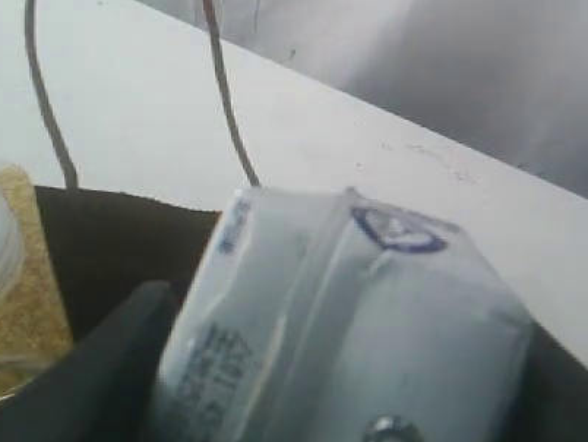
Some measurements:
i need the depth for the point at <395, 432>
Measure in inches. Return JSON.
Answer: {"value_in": 3}
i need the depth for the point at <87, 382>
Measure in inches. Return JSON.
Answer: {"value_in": 3}
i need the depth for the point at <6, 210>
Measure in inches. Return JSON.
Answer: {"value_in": 8}
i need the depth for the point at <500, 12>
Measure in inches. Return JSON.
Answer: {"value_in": 24}
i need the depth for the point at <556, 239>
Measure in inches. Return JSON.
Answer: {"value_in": 24}
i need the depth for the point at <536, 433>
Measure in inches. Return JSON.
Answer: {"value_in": 3}
